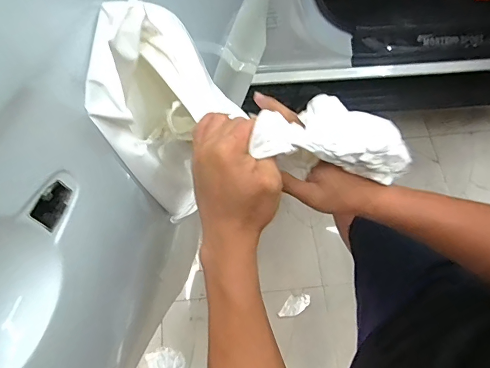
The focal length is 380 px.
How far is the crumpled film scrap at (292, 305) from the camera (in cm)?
139.5
